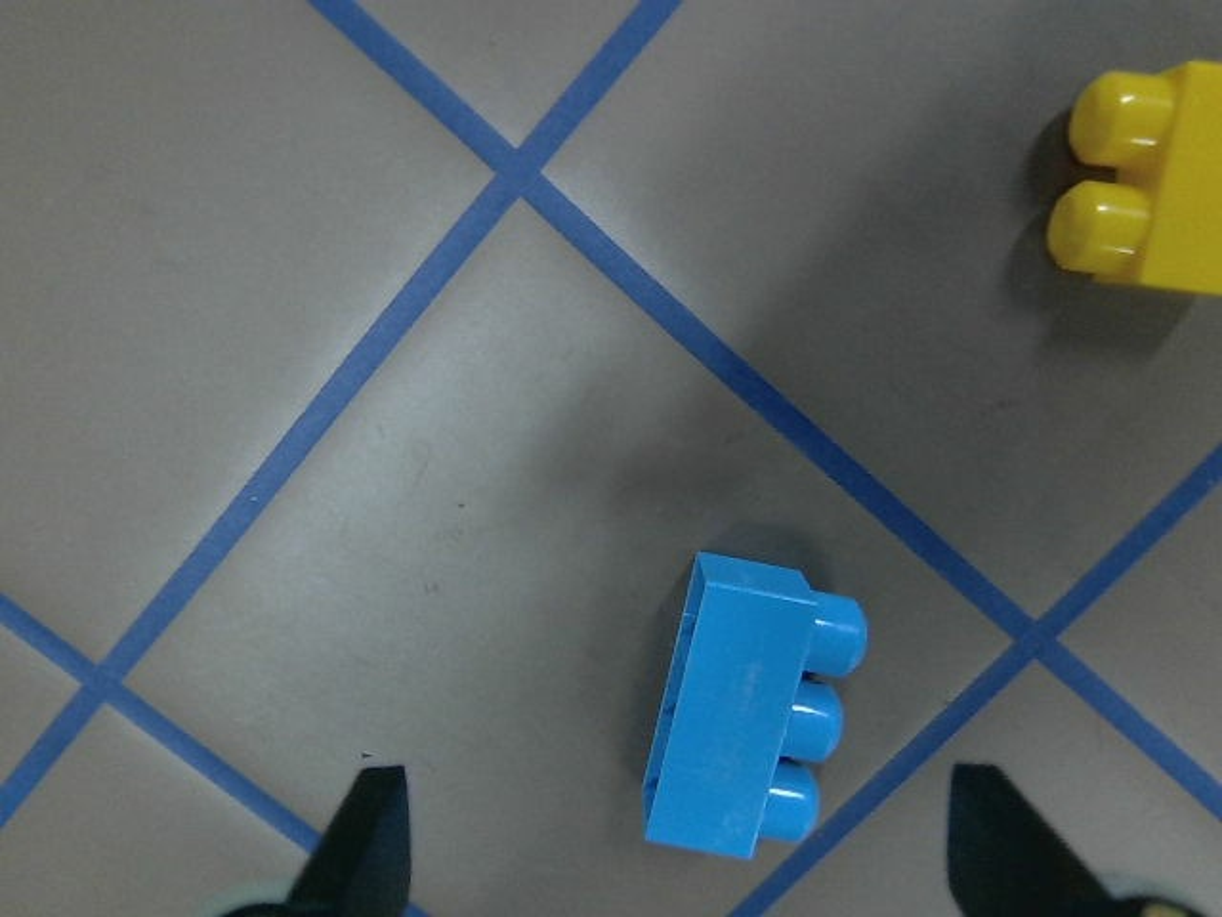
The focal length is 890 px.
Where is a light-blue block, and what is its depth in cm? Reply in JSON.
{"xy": [745, 715], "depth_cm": 29.0}
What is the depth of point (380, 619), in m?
0.32
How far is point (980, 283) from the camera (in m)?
0.29
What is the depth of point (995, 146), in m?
0.28
